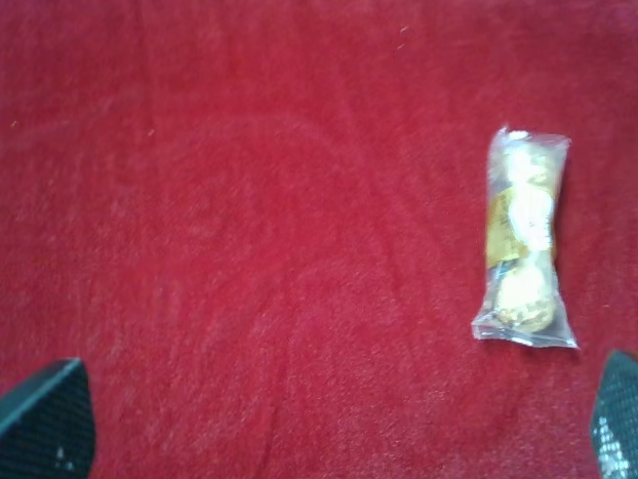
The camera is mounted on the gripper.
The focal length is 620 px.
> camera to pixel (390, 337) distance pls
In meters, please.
0.357
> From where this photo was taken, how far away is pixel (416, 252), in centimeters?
37.8
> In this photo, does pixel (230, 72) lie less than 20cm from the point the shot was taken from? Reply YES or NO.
NO
